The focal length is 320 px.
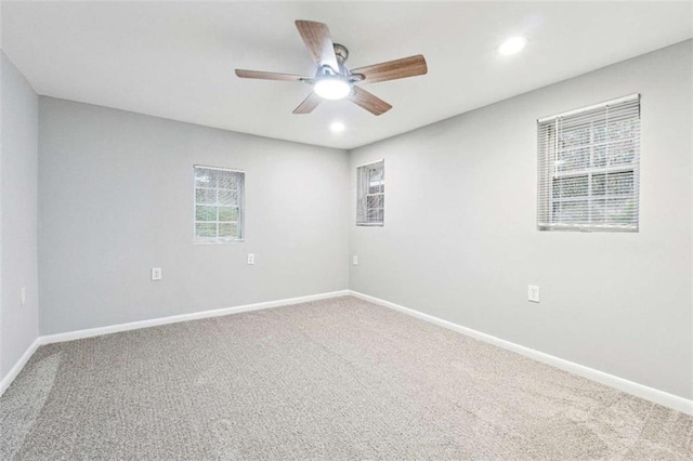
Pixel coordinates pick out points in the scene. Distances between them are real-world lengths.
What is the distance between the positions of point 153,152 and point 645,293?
177 inches

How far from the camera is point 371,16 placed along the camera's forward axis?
5.85ft

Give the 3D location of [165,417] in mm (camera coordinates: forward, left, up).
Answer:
(1894, 1064, -1095)

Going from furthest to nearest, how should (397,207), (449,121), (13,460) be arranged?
1. (397,207)
2. (449,121)
3. (13,460)

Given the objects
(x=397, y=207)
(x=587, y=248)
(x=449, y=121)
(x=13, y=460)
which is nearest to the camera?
(x=13, y=460)

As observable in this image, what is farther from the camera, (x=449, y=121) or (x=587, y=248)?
(x=449, y=121)

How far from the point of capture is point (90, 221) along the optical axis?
125 inches

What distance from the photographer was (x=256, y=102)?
302cm

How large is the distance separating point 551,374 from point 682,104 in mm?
2005

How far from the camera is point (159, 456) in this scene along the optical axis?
62.4 inches

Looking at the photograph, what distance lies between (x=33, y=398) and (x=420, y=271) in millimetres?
3457

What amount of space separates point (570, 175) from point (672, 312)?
1.12m

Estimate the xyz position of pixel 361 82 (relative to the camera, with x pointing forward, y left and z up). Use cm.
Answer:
(206, -9, 94)

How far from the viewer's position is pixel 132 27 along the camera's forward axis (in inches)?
74.8

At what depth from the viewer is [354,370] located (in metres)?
2.51

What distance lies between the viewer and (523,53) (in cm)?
216

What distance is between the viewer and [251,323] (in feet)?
12.1

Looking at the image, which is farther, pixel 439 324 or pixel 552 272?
pixel 439 324

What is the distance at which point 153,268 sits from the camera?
3.53m

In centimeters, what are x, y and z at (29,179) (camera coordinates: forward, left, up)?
(274, 269, 44)

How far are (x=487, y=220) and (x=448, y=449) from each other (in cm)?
210

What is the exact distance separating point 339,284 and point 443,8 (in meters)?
3.89

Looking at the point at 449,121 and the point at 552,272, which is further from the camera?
the point at 449,121
